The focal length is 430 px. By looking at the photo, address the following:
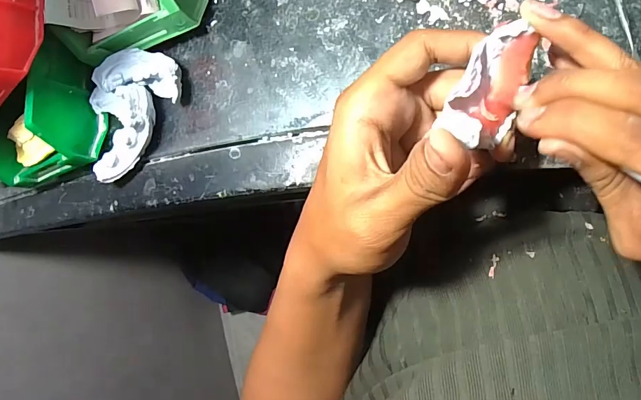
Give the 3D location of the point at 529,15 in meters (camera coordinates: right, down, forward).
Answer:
(0.081, -0.079, 0.151)

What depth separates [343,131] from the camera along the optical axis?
7.55 inches

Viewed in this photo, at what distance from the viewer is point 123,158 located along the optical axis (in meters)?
0.295

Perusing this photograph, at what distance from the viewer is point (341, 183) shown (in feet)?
0.633

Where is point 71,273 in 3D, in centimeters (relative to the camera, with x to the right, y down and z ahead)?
(-42.3, 10.5, 62.6)

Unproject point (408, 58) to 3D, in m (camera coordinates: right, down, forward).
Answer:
(0.038, -0.066, 0.190)

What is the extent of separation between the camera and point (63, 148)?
27.8 cm

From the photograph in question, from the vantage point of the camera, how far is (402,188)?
166mm

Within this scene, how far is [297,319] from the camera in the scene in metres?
0.263

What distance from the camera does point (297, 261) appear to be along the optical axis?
23.6cm

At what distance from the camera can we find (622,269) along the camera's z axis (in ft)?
0.719

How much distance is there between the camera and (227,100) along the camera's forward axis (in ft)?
0.957
